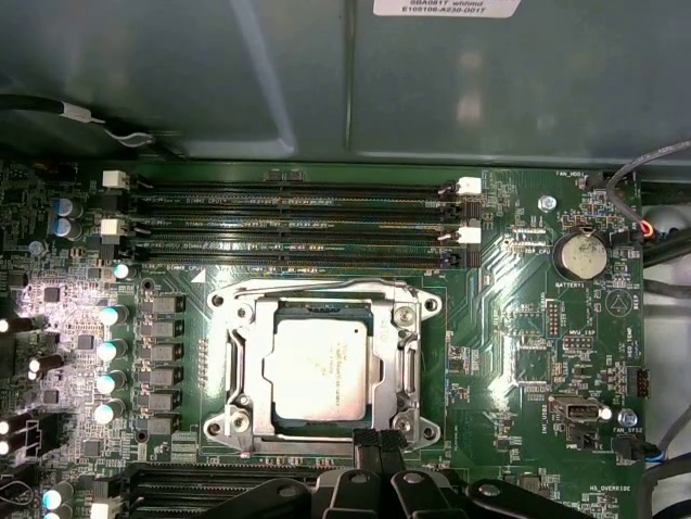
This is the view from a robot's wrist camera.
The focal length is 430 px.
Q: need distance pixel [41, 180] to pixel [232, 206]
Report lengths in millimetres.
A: 89 mm
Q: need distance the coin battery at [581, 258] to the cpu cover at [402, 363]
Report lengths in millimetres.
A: 90 mm
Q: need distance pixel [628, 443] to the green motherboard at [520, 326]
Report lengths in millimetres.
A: 65 mm
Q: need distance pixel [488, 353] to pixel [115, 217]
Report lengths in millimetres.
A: 172 mm
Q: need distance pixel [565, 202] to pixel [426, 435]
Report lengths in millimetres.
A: 122 mm
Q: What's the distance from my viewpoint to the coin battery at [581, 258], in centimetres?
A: 18.6 cm
